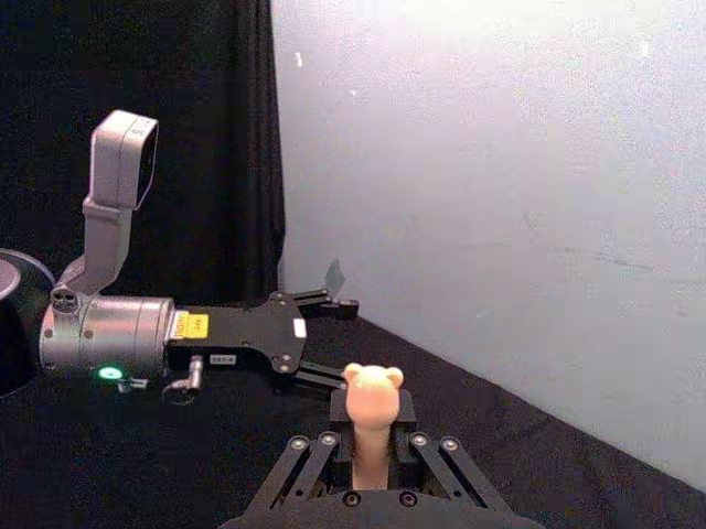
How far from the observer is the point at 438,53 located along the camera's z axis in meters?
0.545

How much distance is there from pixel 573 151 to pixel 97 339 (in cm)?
43.6

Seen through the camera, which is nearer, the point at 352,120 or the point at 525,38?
the point at 525,38

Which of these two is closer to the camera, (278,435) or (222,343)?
(222,343)

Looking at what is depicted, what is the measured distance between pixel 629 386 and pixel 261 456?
1.124 ft

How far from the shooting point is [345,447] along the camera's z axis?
0.435 feet

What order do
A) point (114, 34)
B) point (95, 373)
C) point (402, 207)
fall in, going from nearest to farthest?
point (95, 373)
point (402, 207)
point (114, 34)

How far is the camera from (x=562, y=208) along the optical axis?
17.16 inches

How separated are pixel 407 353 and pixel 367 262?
0.177 metres

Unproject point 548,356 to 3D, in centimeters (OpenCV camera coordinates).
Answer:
(21.3, 9.9, 46.5)

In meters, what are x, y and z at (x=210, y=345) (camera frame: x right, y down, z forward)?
(-0.096, 0.056, 0.298)

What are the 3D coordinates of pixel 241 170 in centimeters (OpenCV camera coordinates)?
(-23.0, -19.8, 91.0)

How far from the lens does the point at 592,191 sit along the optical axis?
1.344 feet

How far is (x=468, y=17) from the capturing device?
1.651 feet

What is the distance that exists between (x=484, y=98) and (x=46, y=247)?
2.544 ft

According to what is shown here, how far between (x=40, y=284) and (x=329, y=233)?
1.779 feet

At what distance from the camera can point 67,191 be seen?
0.780 m

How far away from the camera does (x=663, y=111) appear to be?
0.356 m

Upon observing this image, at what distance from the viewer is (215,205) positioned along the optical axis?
915 mm

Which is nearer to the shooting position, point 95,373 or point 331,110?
point 95,373

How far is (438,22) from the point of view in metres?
0.540

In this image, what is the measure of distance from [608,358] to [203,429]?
0.397 metres

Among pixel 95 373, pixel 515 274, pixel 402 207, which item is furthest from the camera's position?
pixel 402 207
